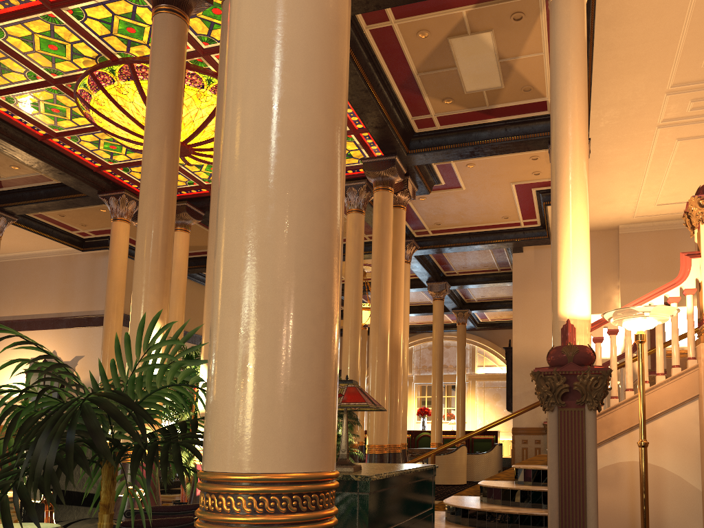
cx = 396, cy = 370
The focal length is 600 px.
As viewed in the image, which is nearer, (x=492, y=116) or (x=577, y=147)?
(x=577, y=147)

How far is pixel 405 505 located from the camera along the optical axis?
2976 millimetres

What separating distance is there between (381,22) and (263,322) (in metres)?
7.35

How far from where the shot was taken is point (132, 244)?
1617 centimetres

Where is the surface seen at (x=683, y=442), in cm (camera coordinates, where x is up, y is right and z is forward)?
(-62, 247, 518)

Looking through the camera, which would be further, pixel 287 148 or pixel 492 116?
pixel 492 116

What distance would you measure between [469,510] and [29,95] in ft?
30.6

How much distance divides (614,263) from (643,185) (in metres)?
2.83

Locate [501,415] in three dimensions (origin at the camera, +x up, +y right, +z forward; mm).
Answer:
(-1985, 4540, 26319)

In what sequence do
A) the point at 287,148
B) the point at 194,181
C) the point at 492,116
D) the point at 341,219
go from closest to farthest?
the point at 287,148 → the point at 341,219 → the point at 492,116 → the point at 194,181

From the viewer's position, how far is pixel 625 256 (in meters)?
14.7

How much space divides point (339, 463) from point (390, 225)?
826cm

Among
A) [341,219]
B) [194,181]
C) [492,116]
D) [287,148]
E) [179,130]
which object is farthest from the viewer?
[194,181]

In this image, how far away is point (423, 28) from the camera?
24.9 ft

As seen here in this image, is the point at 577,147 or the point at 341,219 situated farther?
the point at 577,147

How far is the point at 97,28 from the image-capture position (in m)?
7.62

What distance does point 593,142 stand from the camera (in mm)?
10708

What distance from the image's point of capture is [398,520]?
2.85 meters

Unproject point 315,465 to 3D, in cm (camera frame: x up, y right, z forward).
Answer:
(-24, -21, 151)

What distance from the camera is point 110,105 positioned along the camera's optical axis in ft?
28.7

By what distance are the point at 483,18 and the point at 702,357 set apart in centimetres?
512

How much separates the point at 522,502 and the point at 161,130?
4.99m

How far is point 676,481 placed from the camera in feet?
17.0
